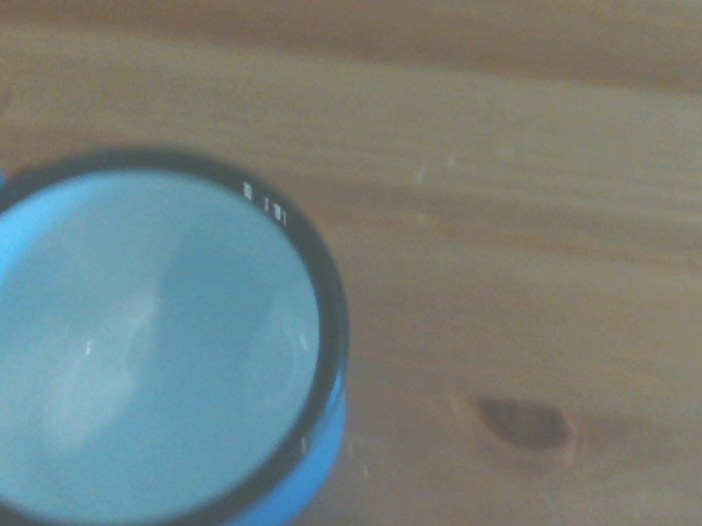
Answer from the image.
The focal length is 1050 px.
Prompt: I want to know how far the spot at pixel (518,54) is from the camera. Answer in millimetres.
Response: 313 mm

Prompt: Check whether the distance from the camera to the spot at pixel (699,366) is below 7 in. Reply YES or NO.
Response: NO

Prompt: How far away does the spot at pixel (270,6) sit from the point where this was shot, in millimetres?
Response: 323 mm

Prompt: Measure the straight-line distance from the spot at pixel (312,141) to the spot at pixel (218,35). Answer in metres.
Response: 0.046 m

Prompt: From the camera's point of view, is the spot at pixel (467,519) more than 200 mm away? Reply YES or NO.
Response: YES

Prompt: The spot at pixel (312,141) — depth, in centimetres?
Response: 30.7 cm

